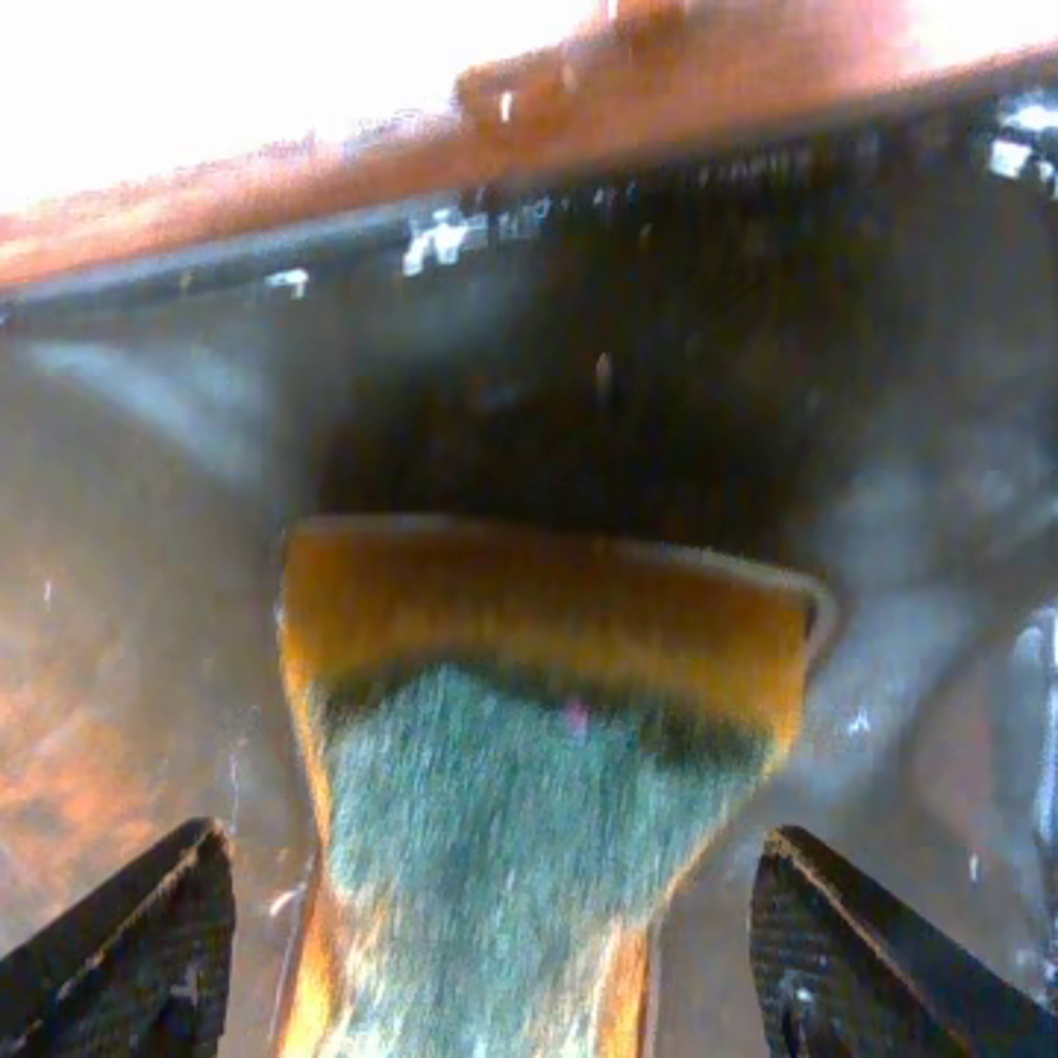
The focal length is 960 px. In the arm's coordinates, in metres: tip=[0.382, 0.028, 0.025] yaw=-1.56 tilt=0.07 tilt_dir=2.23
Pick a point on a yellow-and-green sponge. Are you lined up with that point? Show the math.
Yellow-and-green sponge: at (542, 765)
Where the gripper would land: (486, 875)
Gap right in the image ≈ 0.005 m
Gap up in the image ≈ 0.013 m
Image right, in the arm's axes = (cos(yaw), sin(yaw)) = (cos(-1.56), sin(-1.56)) = (0.011, -1.000)
Image up, in the arm's axes = (-sin(yaw), cos(yaw)) = (1.000, 0.011)
Move = gap right × image right + gap up × image up = 0.005 × (0.011, -1.000) + 0.013 × (1.000, 0.011) = (0.013, -0.005) m
New position = tip + move = (0.382, 0.028) + (0.013, -0.005) = (0.395, 0.023) m
Length of the move = √(0.013² + (-0.005)²) = 0.014 m
Lined up (within 0.02 m)? 0.014 < 0.02, so yes
